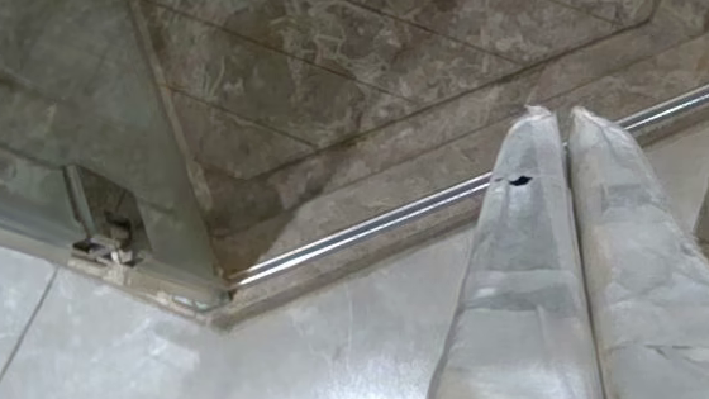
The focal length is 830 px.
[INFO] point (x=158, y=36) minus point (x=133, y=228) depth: 30 cm
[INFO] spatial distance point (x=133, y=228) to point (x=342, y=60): 33 cm
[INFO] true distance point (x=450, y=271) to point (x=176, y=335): 27 cm
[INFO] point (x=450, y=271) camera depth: 81 cm
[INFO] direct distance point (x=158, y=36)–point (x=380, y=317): 37 cm
